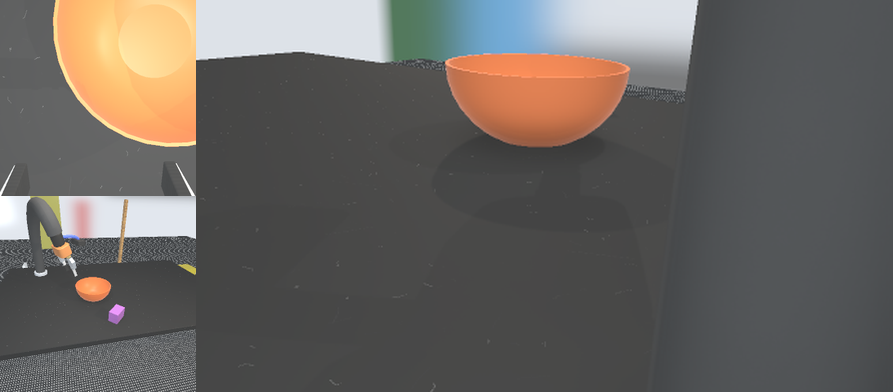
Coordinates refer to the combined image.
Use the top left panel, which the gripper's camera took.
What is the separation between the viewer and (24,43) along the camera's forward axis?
28.2 cm

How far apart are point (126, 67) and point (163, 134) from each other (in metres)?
0.09

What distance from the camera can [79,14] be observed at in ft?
0.81

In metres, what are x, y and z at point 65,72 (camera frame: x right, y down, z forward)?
(-0.025, -0.020, 0.206)

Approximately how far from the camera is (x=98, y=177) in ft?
0.95

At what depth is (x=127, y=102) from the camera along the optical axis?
262 millimetres

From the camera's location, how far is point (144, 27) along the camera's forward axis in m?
0.28

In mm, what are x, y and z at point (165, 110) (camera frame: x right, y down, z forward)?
(68, 12, 262)

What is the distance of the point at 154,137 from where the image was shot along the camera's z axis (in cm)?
21.9

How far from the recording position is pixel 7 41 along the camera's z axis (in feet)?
0.93

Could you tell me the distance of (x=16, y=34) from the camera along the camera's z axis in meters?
0.28

